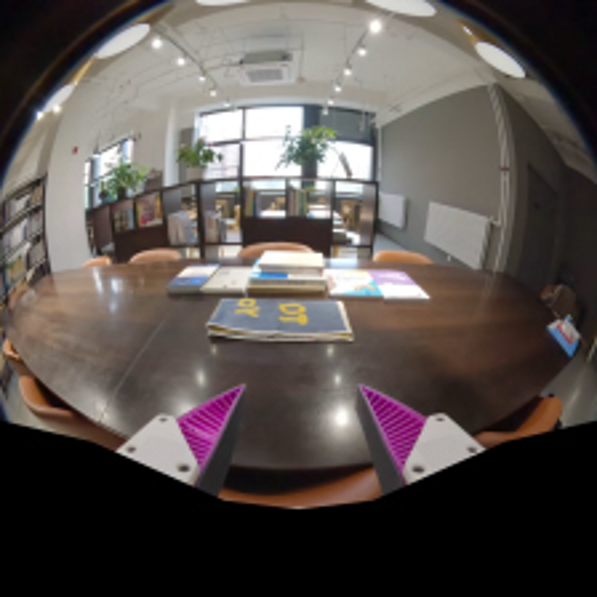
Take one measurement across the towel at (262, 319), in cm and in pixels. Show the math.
Actual size ≈ 36.3 cm
Endpoints: (209, 319), (347, 319)
Size in the image = 347 - 209 = 138 px
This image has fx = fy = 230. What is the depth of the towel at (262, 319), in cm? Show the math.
Distance from the camera = focal length * actual size / size in the image = 230 * 36.3 / 138 = 60.5 cm
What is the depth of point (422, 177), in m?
3.389
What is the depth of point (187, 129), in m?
4.578
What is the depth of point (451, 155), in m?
2.405
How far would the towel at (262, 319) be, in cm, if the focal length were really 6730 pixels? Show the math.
Distance from the camera = focal length * actual size / size in the image = 6730 * 36.3 / 138 = 1770.3 cm
